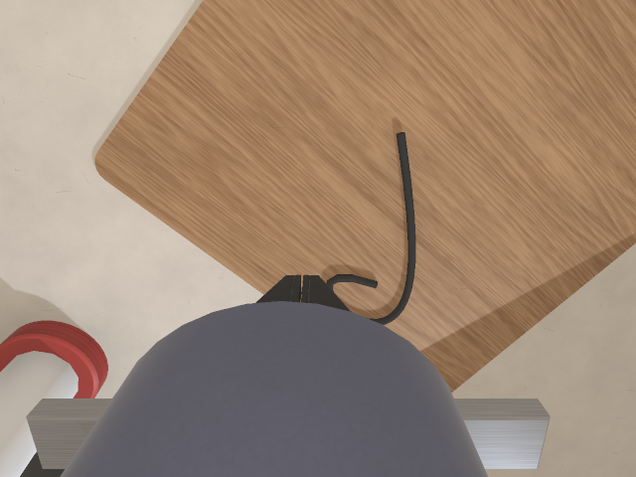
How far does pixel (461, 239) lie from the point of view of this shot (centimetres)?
34.2
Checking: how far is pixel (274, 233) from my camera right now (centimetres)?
33.2
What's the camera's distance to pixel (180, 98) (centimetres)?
29.0
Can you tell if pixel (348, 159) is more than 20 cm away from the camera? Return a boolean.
True
